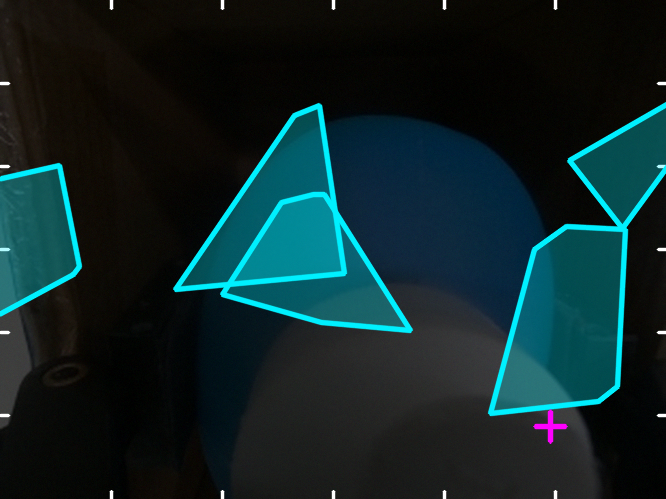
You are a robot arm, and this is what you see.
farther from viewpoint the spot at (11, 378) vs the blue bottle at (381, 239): The spot at (11, 378)
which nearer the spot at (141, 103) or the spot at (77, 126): The spot at (77, 126)
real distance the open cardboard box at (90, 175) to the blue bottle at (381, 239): 4.4 centimeters
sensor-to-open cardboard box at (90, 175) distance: 6.6 centimeters
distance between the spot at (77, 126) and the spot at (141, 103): 2.4 centimeters
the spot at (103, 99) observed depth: 6.9 centimeters
